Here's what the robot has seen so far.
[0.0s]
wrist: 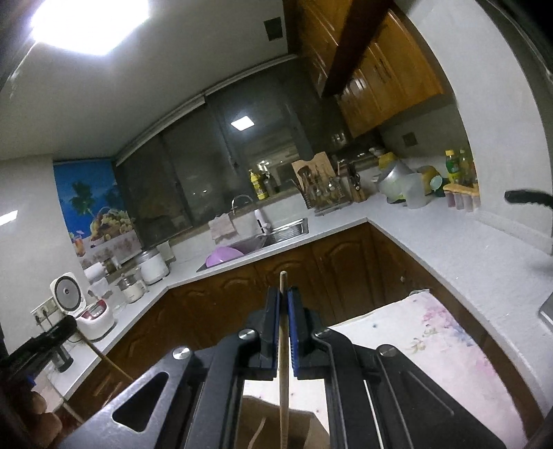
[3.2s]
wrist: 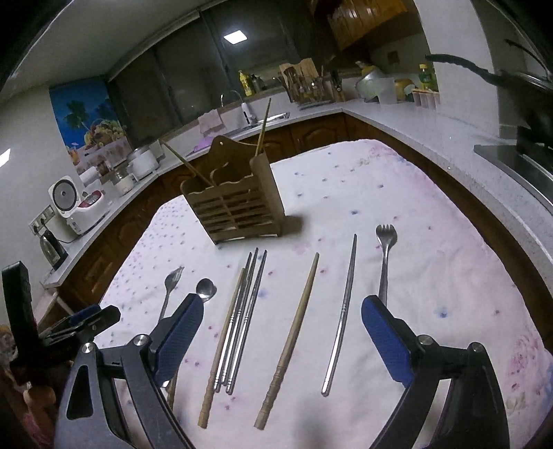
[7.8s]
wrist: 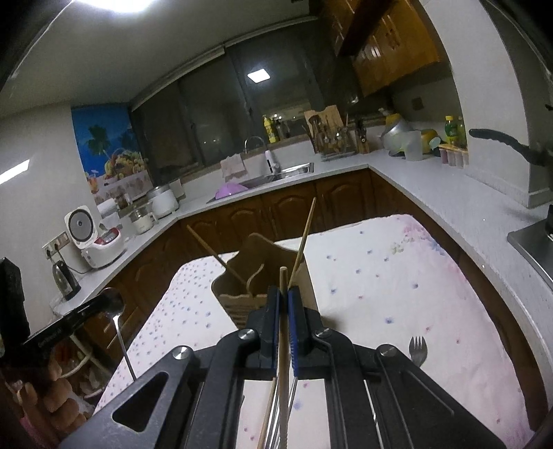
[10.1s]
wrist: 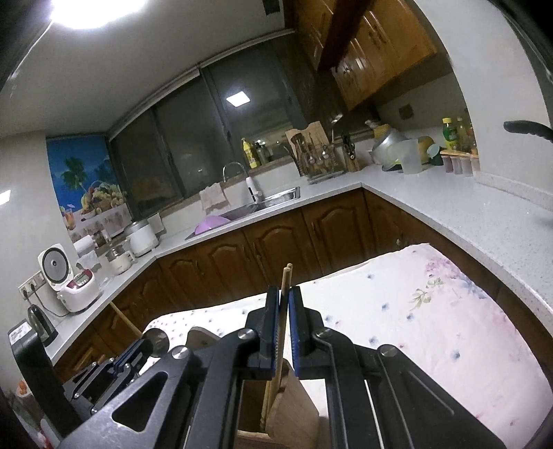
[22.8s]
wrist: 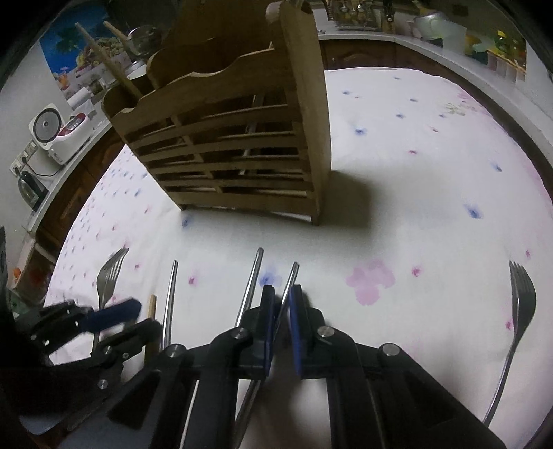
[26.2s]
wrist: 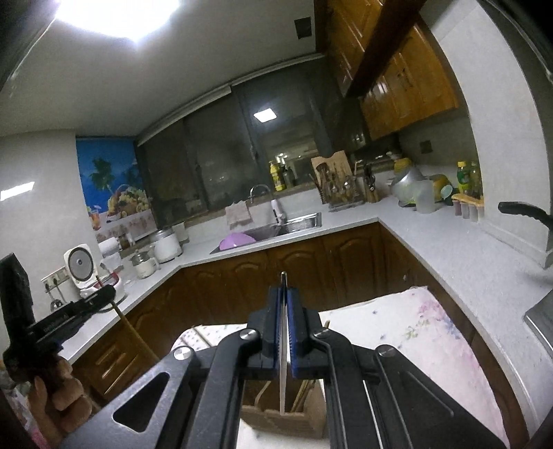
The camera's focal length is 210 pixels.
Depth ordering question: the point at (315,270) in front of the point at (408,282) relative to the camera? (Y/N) N
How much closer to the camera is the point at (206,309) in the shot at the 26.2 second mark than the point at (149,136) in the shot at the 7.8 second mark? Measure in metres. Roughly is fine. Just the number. 0.4
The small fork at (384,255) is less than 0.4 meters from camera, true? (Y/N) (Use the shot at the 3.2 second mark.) Y
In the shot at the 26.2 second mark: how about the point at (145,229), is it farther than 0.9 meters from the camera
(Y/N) Y
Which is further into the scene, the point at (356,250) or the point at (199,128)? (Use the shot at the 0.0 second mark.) point at (199,128)
